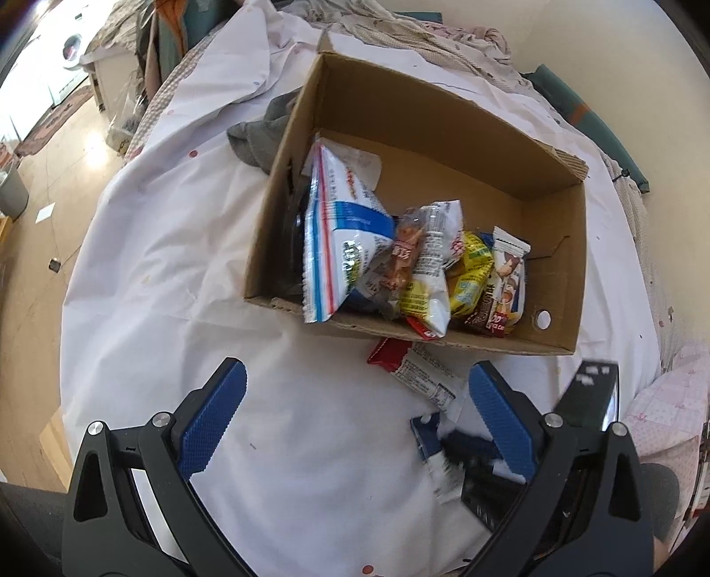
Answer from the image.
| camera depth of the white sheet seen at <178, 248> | 21.3 cm |
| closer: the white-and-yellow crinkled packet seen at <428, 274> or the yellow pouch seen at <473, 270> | The white-and-yellow crinkled packet |
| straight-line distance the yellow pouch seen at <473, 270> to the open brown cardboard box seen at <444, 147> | 12.9 cm |
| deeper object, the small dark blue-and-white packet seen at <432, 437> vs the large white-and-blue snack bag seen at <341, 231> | The small dark blue-and-white packet |
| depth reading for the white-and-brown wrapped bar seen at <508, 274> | 21.8 cm |
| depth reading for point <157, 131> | 24.2 cm |
